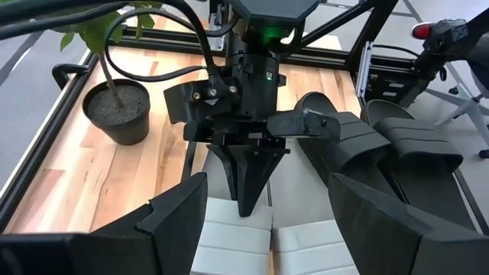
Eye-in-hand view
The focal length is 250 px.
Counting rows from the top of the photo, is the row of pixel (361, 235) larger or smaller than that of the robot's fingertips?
larger
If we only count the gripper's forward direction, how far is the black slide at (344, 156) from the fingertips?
0.245m
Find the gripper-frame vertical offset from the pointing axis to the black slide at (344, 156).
down 0.095m
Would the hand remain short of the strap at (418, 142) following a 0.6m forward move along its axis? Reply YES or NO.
NO
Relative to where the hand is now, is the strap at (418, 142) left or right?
right
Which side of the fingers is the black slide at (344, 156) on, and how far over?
right 0.136m
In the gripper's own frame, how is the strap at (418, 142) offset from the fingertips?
right 0.260m; down 0.080m; forward 0.267m
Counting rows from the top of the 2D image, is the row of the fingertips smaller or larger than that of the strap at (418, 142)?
larger
